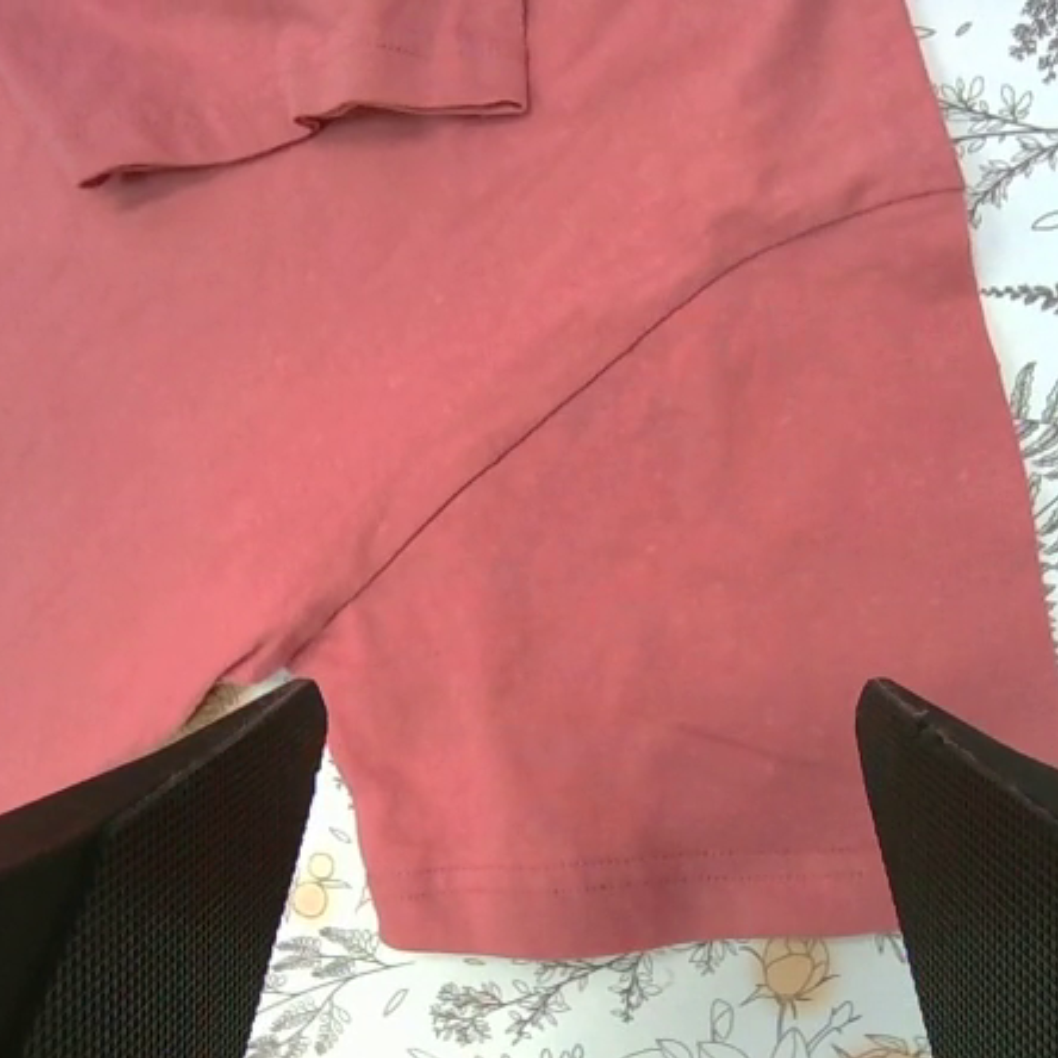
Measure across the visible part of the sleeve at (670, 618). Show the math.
Real size ≈ 15.3 cm
Opposite edges: (612, 364), (743, 936)
Size in pixels = √((743 - 612)² + (936 - 364)²) = 587 px
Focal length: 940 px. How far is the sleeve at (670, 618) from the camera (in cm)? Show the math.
Depth = focal length × real size / size in pixels = 940 × 15.3 / 587 = 24.5 cm
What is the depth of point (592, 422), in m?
0.252
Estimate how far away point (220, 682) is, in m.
0.281
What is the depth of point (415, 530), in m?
0.264
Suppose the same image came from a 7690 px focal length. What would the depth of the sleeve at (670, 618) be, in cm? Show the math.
Depth = focal length × real size / size in pixels = 7690 × 15.3 / 587 = 200.4 cm
